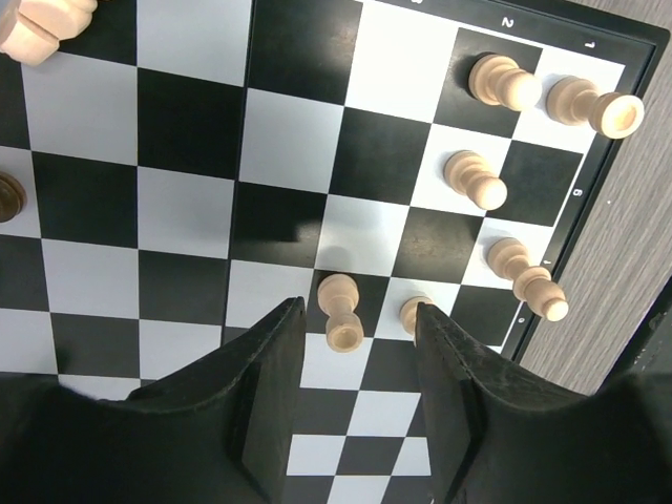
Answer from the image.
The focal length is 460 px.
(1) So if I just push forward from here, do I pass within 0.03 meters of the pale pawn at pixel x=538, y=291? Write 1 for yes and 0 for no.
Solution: 0
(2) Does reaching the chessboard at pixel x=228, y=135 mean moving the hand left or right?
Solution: Left
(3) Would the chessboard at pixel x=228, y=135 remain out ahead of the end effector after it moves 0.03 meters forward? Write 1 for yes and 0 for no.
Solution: 1
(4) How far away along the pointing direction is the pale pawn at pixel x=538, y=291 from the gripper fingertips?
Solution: Approximately 0.010 meters
